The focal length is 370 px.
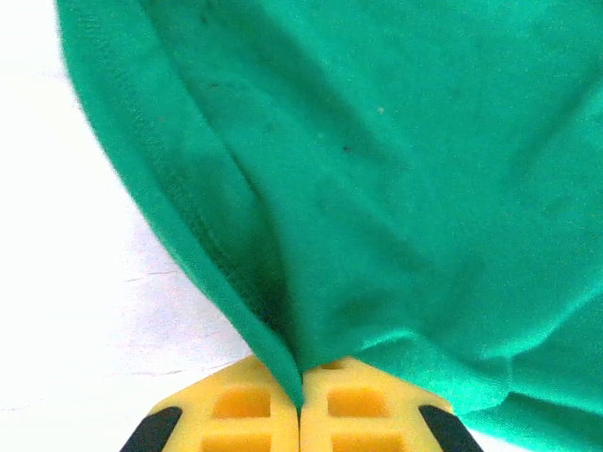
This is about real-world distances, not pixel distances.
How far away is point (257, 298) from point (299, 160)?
48 millimetres

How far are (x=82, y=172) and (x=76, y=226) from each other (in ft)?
0.058

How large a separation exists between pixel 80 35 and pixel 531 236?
175mm

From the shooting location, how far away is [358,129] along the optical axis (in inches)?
5.14

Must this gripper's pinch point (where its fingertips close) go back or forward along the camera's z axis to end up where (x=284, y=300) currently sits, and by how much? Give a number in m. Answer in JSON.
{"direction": "forward", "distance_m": 0.023}

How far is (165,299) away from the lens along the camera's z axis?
0.127m

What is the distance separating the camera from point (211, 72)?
12.3 cm

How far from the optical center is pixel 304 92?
0.419 feet

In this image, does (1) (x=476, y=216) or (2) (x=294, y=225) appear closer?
(2) (x=294, y=225)

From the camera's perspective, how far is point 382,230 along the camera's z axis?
130mm

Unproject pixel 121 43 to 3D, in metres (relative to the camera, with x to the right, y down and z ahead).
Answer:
(-0.054, -0.057, 0.114)

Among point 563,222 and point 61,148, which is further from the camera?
point 563,222

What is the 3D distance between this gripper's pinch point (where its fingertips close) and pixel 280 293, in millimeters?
29

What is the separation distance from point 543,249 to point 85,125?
0.175 m

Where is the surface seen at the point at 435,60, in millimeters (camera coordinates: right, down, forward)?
(55, -65, 144)

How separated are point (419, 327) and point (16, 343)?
13.1 centimetres

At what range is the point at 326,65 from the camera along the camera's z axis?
0.126m

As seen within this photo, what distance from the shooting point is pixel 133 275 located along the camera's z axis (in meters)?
0.124

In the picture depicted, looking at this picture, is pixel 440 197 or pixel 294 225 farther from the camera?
pixel 440 197

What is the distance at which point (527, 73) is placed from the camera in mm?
154

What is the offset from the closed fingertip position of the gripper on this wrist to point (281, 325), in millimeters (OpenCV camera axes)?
(-5, -5, 20)

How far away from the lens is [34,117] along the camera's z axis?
0.118 m

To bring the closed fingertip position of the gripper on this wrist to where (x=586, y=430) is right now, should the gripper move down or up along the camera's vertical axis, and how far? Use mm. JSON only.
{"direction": "down", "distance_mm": 44}

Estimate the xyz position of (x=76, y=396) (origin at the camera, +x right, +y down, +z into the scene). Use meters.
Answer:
(-0.071, 0.055, 0.118)

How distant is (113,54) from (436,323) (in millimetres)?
139
